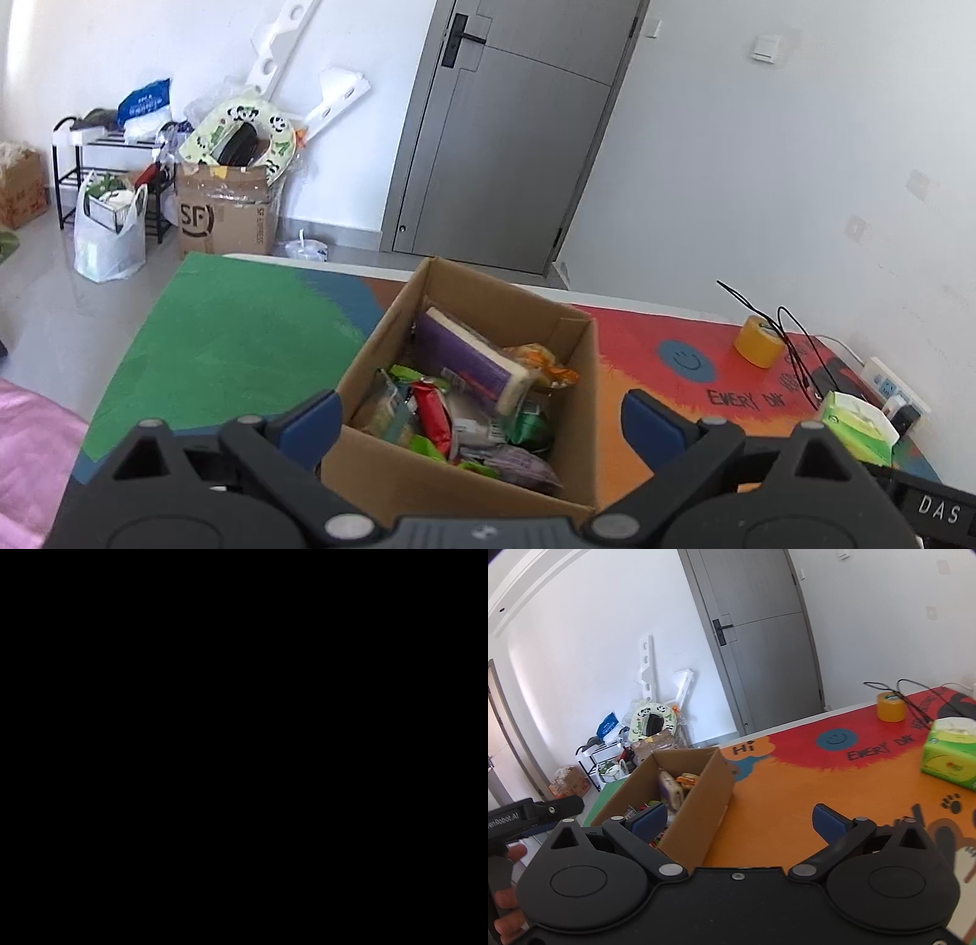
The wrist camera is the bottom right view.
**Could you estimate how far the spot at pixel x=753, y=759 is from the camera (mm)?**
Looks like 503 mm.

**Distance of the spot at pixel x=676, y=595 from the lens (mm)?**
Depth: 1509 mm.

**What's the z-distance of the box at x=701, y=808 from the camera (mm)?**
About 305 mm from the camera.

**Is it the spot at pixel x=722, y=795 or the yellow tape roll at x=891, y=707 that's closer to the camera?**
Pretty sure it's the spot at pixel x=722, y=795.

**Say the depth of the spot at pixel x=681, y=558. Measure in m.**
Around 1.328 m.

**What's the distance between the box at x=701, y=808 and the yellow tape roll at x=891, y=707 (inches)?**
It's about 18.6 in.

